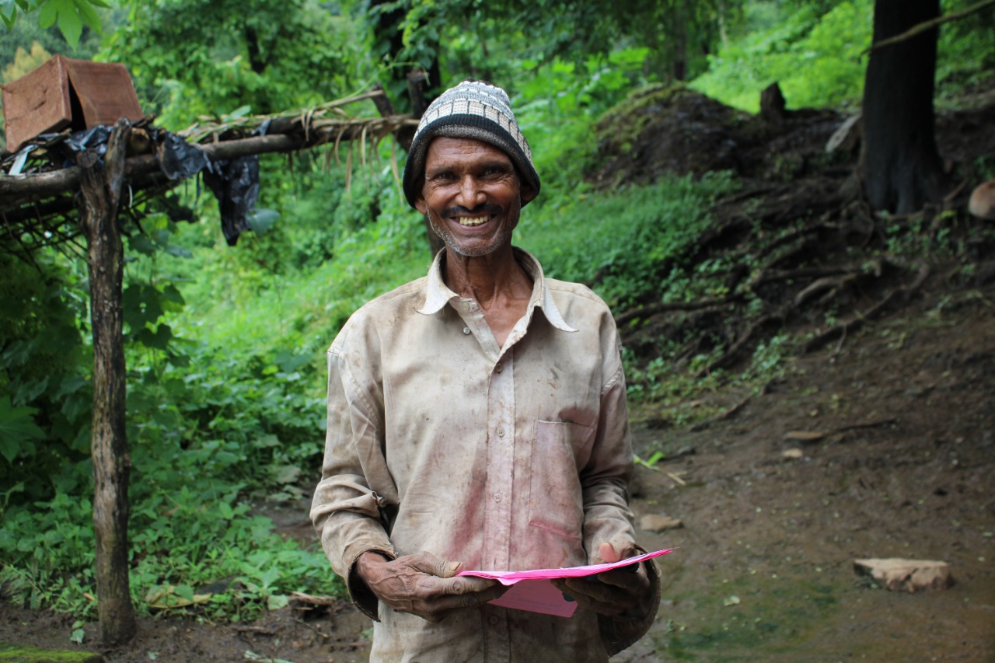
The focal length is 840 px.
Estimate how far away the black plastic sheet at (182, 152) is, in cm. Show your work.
Edge pixels: (159, 161), (211, 161)
Physical size ≈ 23.9 cm
Size in pixels = 211 - 159 = 52 px
Depth = focal length · physical size / size in pixels = 840 · 23.9 / 52 = 386.1 cm
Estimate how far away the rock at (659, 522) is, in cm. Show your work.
Edge pixels: (639, 523), (683, 523)
Physical size ≈ 27.6 cm
Size in pixels = 683 - 639 = 44 px
Depth = focal length · physical size / size in pixels = 840 · 27.6 / 44 = 526.9 cm
